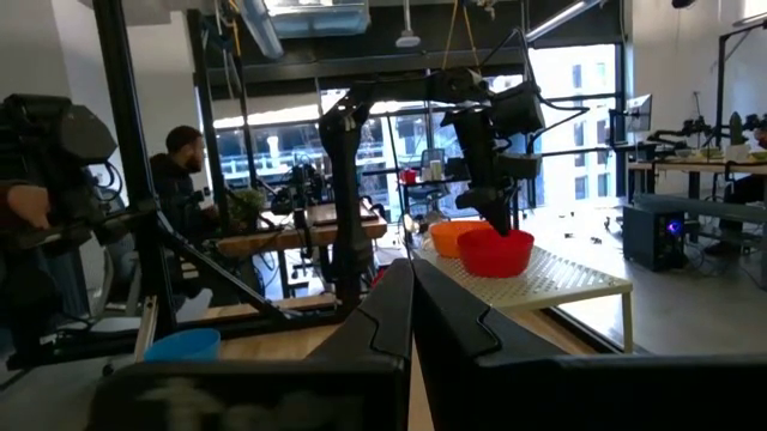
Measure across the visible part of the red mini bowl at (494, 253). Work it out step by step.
Actual size: about 10.5 cm
Edges: (459, 253), (530, 253)
Apparent size = 530 - 459 = 71 px
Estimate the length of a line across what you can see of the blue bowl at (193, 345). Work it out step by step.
Actual size: about 10.9 cm
Edges: (152, 345), (219, 344)
Apparent size = sqrt((219 - 152)^2 + (345 - 344)^2) = 67 px
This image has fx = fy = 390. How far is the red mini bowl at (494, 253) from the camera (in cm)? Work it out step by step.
Distance = focal length * actual size / apparent size = 390 * 10.5 / 71 = 57.7 cm
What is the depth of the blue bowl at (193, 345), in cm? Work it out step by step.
Distance = focal length * actual size / apparent size = 390 * 10.9 / 67 = 63.4 cm
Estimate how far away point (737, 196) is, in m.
3.209
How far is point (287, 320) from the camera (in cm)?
77.8
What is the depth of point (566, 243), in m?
4.280
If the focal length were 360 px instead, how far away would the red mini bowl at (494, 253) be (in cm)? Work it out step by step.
Distance = focal length * actual size / apparent size = 360 * 10.5 / 71 = 53.2 cm
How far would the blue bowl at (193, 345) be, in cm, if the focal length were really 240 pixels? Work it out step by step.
Distance = focal length * actual size / apparent size = 240 * 10.9 / 67 = 39.0 cm
